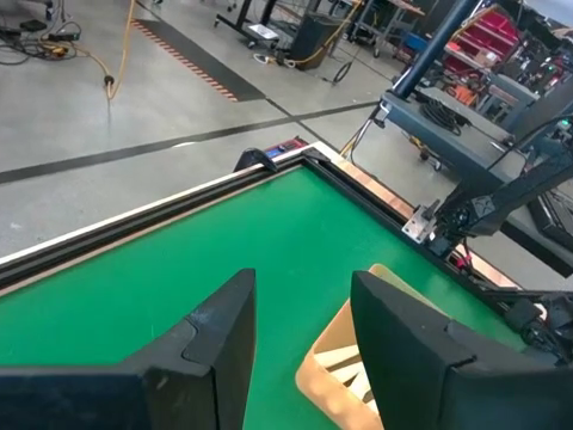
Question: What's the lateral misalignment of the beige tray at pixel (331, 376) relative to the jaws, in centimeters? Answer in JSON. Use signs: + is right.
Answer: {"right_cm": 5.9}

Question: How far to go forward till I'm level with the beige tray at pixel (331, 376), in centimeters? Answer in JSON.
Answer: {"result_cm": 25.2}

